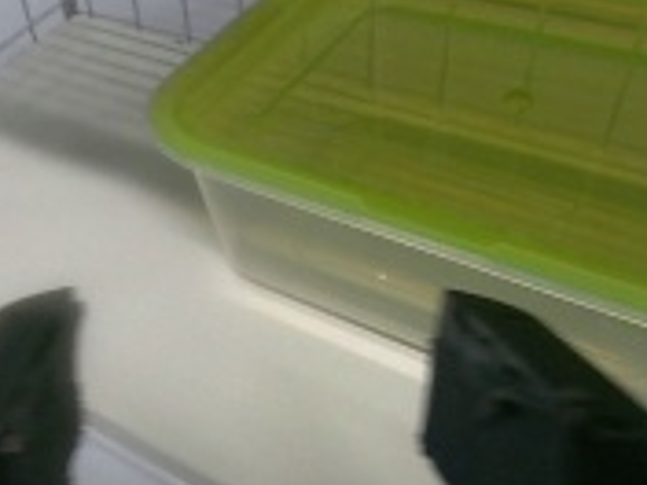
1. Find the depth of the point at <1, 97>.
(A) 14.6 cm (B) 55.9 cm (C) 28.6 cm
C
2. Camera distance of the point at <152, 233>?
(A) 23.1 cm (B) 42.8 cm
A
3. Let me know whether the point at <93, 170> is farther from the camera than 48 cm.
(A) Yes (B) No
B
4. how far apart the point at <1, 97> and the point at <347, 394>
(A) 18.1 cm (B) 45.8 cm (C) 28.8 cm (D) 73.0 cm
A
